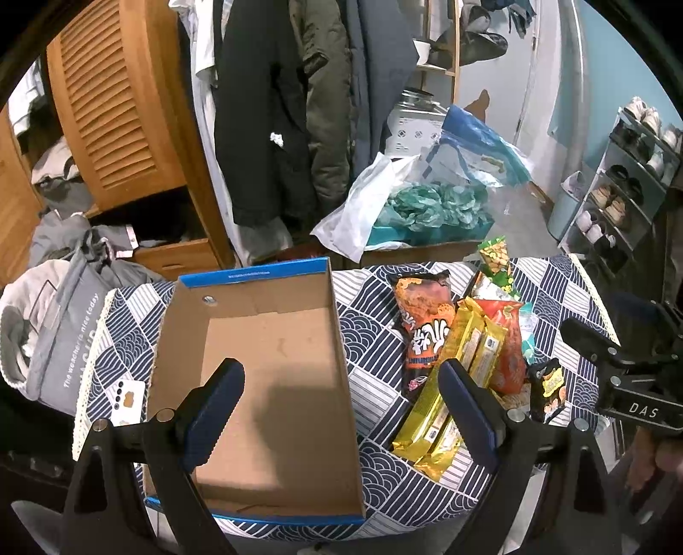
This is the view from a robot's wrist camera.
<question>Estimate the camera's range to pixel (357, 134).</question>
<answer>484 mm</answer>
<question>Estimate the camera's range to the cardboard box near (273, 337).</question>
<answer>388 mm</answer>
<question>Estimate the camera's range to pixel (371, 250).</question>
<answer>574 mm</answer>
